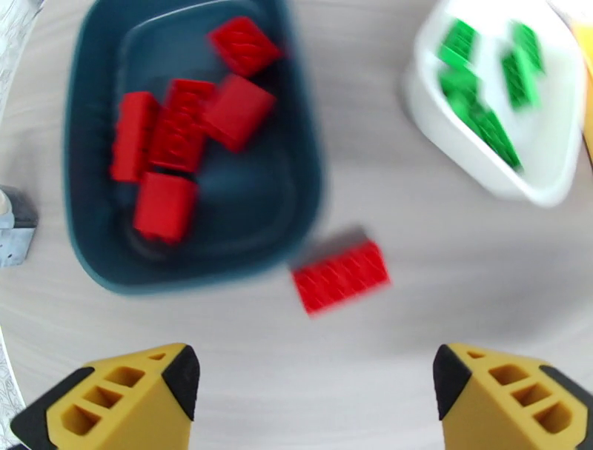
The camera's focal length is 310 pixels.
(1) Gripper should close in on the small red studded plastic brick near 242,44. Down or up in the image?
Solution: up
(2) Does the gripper's pointing line miss the dark teal-blue rounded plastic bin near 260,194 by more than 10 millimeters?
Solution: yep
(3) in the photo, does the small red studded plastic brick near 242,44 have to go down or up to get to the shallow white plastic bin near 544,133?
Solution: down
